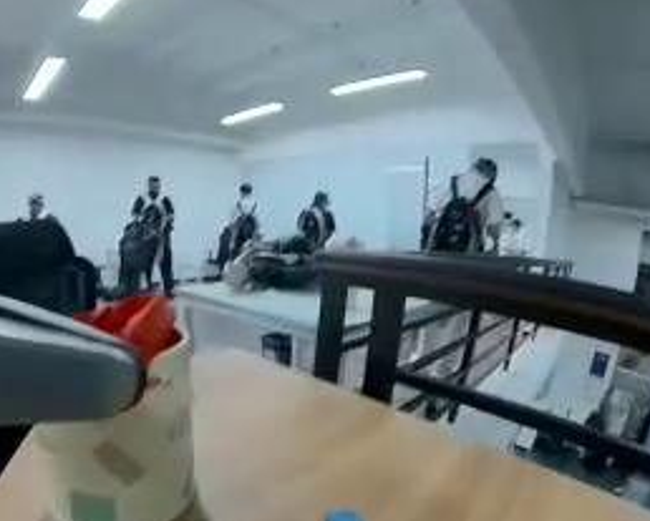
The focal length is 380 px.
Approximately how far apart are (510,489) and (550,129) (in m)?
3.808

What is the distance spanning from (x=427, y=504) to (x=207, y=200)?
652.5 cm

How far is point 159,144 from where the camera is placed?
579.7 centimetres

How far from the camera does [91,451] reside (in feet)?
0.837

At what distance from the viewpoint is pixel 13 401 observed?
0.079 m

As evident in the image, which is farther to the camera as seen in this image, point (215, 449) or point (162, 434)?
point (215, 449)

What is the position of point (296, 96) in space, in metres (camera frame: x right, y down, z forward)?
(-0.381, -2.606, 6.130)

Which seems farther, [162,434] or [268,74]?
[268,74]

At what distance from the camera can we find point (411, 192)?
5.575m

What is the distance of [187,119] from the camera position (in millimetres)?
6142

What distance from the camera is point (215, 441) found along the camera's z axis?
0.483 meters

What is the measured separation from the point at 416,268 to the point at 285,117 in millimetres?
6262

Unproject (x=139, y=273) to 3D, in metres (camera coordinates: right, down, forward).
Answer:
(-1.729, 0.061, 3.340)

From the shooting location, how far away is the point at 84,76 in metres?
4.793

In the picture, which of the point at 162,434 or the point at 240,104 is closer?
the point at 162,434

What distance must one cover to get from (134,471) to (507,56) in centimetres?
270.7

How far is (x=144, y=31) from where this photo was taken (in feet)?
13.784

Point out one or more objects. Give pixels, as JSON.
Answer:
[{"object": "container", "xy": [122, 426]}]
